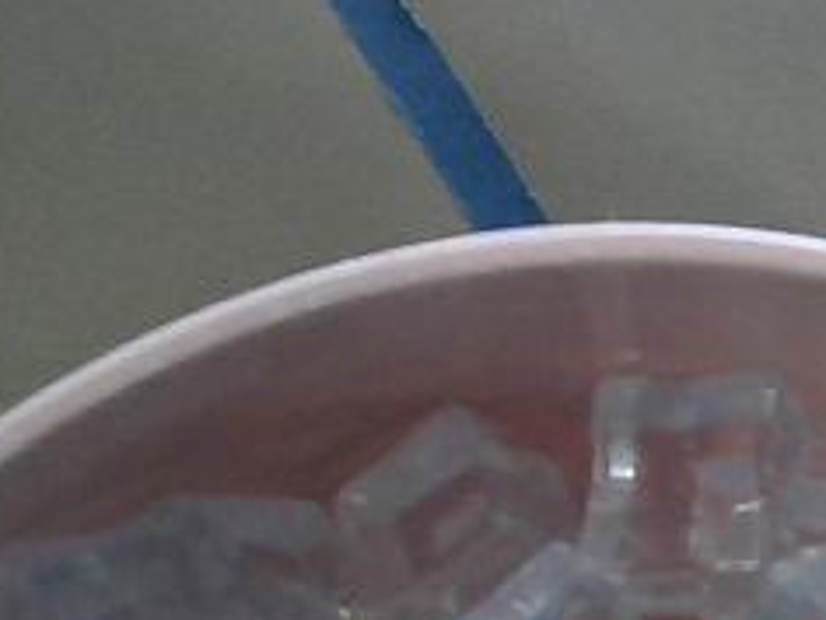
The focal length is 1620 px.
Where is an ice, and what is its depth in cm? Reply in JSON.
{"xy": [698, 457], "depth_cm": 18.7}
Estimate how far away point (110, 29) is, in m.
0.237
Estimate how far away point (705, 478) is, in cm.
18.6
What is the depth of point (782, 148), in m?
0.247
